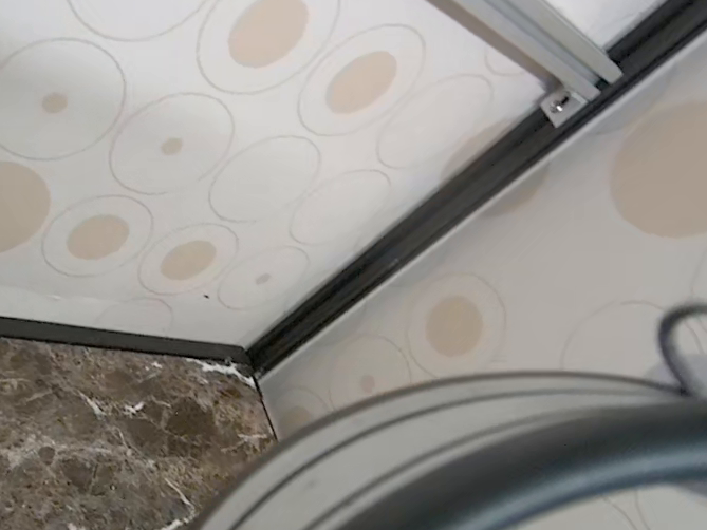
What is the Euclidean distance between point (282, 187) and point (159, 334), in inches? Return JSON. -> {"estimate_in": 8.9}
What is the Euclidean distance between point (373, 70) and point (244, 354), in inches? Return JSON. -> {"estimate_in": 15.1}
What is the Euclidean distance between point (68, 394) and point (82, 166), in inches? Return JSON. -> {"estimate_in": 7.8}
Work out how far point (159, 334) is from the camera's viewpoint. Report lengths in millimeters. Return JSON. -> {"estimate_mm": 777}
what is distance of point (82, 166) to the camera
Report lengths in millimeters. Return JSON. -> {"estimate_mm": 533}
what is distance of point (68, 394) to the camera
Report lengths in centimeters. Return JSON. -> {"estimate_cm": 59.5}
